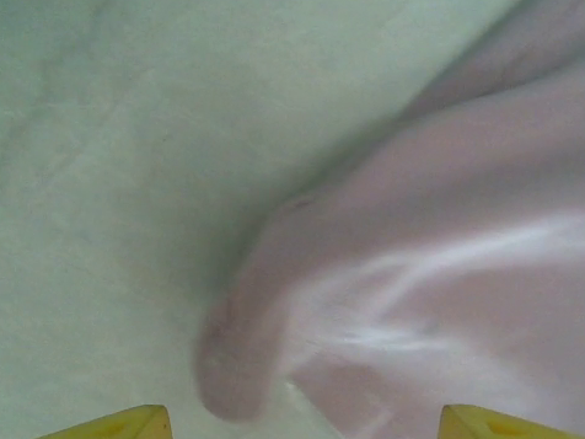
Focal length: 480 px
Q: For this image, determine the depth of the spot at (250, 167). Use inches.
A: approximately 5.4 in
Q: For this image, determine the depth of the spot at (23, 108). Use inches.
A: approximately 4.9 in
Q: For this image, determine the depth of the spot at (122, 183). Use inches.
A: approximately 5.2 in
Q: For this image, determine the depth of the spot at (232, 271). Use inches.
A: approximately 5.6 in
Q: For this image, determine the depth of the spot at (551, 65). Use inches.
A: approximately 5.7 in
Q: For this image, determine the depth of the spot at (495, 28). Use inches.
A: approximately 5.5 in
